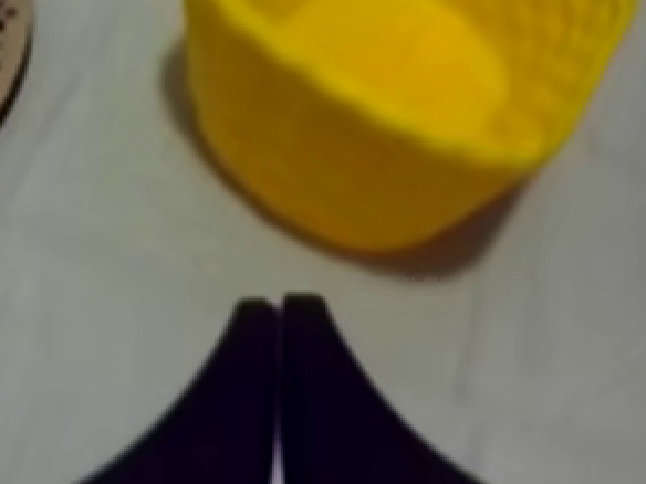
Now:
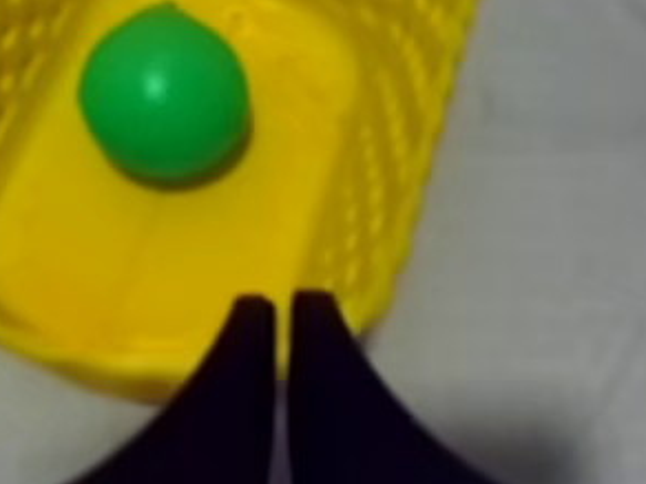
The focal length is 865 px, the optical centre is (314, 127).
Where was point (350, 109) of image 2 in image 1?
[497, 107]
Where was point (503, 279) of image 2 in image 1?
[579, 250]
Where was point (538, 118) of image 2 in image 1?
[623, 161]
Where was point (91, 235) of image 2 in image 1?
hidden
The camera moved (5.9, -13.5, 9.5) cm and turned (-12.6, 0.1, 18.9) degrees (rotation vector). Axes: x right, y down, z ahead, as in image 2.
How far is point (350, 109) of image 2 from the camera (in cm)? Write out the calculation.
Match in image 1: (497, 107)
Lens distortion: small
With the camera's turn undone = (497, 107) rotated by (12.6, -0.1, -18.9) degrees = (453, -145)
Parallax in y = -145 - 109 = -254 px
Pixels from centre = -145 - 127 = -272 px
Depth = (focal length · move down - pixels from centre · move ahead) / parallax = (865 · (-13.5) - (-272) · 9.5) / (-254) = (-11677.5 - (-2584)) / (-254) = -9093.5 / (-254) = 35.8 cm
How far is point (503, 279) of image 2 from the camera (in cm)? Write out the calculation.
Match in image 1: (579, 250)
Lens distortion: too large to triangulate
Estimated depth ≈ 32.6 cm
